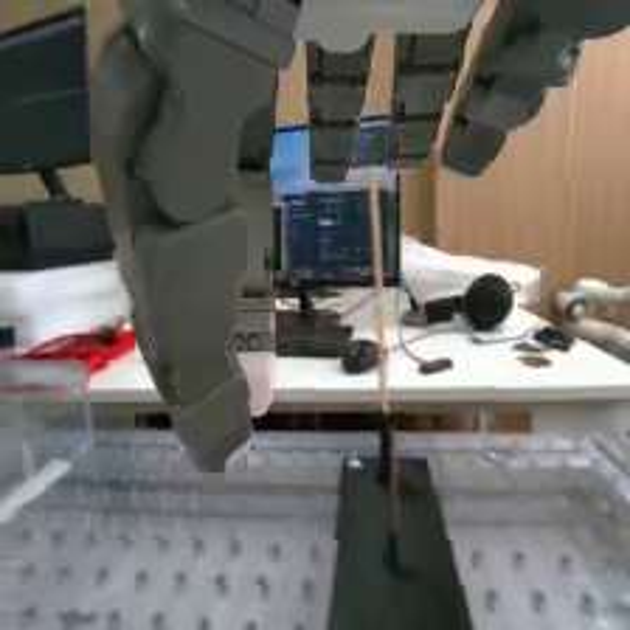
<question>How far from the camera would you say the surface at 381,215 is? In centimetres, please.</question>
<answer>93.8 centimetres.</answer>
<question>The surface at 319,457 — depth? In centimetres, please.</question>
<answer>About 32.8 centimetres from the camera.</answer>
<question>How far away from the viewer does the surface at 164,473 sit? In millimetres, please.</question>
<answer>The depth is 314 millimetres.</answer>
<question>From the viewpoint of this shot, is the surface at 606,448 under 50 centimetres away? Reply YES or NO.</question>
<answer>YES</answer>
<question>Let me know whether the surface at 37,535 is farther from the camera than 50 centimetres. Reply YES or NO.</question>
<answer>NO</answer>
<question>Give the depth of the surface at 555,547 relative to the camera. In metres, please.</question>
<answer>The surface at 555,547 sits about 0.228 metres away.</answer>
